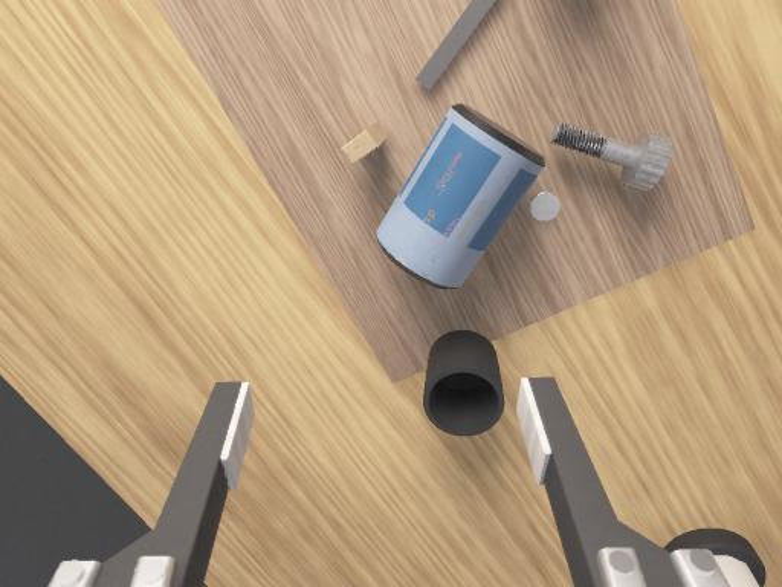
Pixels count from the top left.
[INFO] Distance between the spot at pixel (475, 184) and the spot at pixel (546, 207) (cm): 9.7
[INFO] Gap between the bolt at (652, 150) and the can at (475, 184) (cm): 1.1
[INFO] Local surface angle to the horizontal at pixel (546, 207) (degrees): 0
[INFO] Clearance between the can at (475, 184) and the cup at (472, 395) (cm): 5.5
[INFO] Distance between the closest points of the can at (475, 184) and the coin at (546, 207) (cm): 2.7
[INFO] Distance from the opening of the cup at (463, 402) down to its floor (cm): 5.9
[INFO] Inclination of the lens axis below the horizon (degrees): 67
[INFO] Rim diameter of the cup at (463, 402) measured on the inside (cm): 5.3
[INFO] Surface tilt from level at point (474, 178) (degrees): 4
